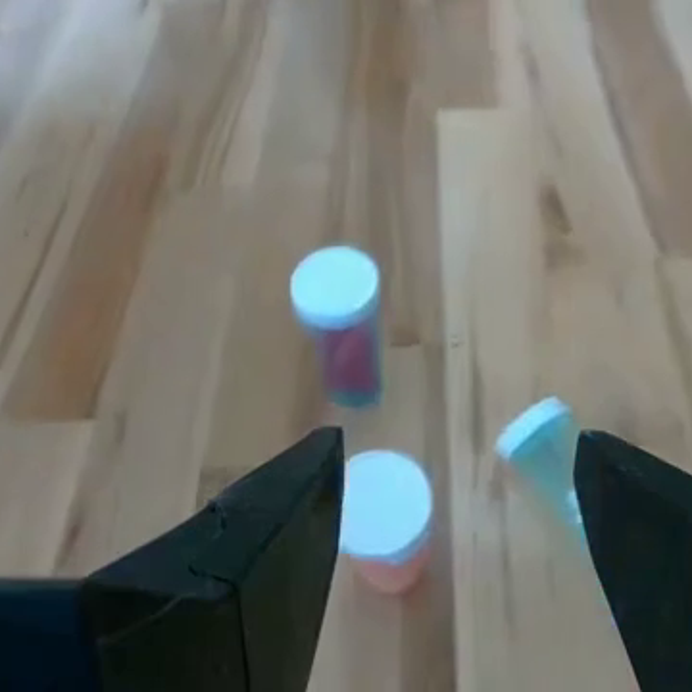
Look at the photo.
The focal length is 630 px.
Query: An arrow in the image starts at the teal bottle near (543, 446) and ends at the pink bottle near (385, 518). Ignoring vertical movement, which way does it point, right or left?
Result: left
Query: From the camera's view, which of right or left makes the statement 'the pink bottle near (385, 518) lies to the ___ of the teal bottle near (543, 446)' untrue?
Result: right
